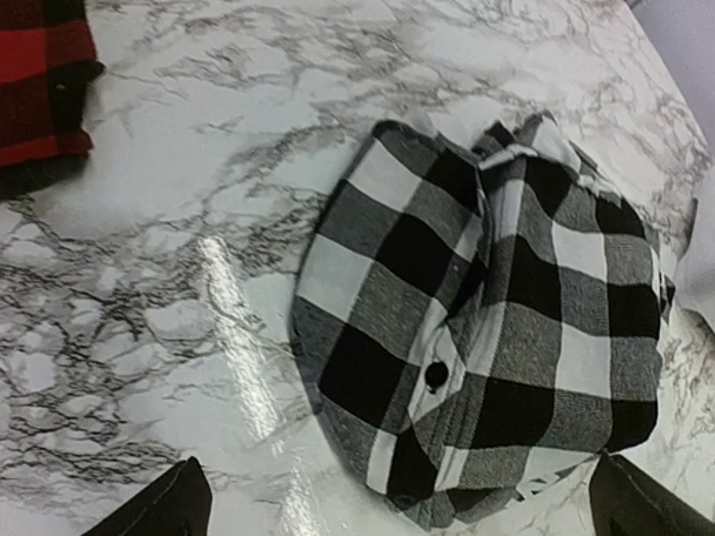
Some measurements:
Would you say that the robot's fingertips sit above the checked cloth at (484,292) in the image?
nope

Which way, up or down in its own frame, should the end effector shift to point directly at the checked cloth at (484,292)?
down

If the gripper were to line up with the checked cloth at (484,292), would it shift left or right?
right

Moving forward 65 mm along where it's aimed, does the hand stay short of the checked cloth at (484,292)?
yep

